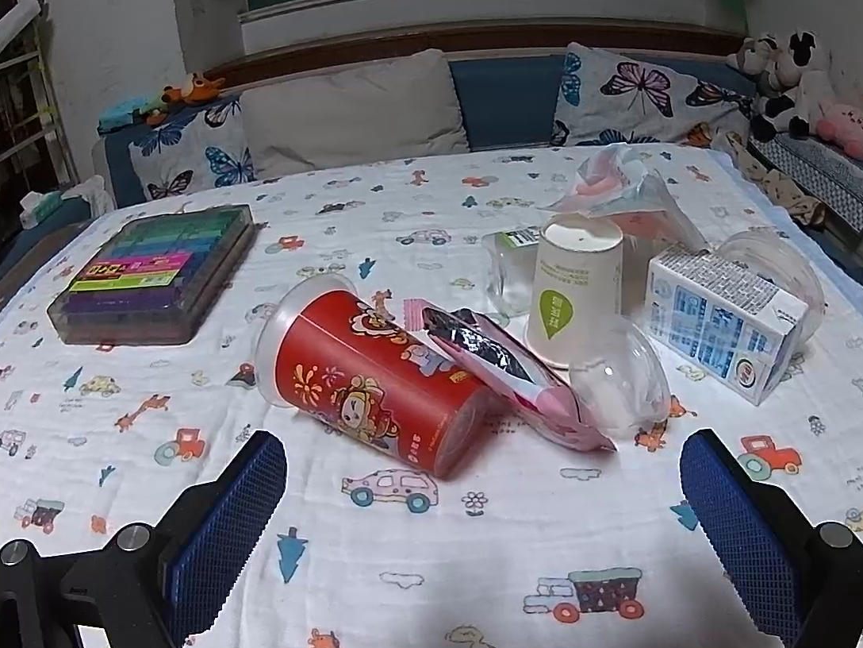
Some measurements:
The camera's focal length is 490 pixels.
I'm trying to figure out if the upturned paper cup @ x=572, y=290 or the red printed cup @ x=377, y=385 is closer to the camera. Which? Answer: The red printed cup
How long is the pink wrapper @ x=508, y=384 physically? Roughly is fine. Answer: About 13 centimetres
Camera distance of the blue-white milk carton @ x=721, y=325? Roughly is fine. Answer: About 28 centimetres
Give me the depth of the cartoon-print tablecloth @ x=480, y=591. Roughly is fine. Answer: About 20 centimetres
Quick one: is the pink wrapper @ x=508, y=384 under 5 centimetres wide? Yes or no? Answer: Yes
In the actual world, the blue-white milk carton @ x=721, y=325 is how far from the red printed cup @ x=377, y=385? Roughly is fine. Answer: About 21 centimetres
